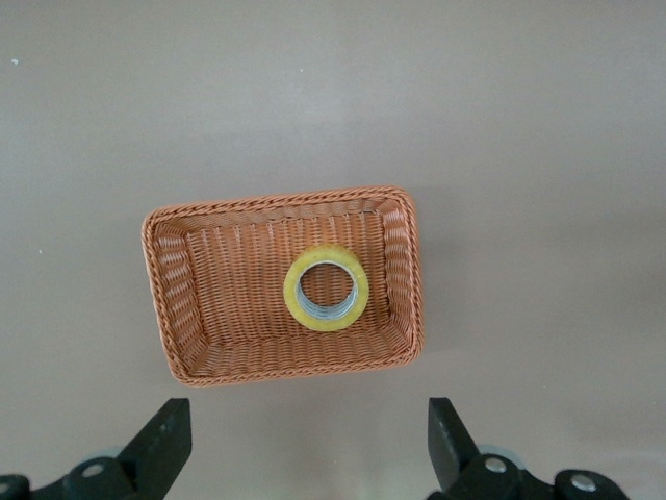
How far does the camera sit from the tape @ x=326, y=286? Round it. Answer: 58 cm
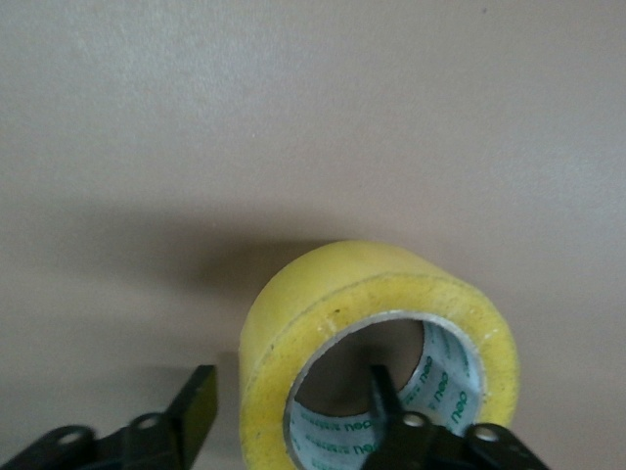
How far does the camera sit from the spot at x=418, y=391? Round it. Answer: 19 cm
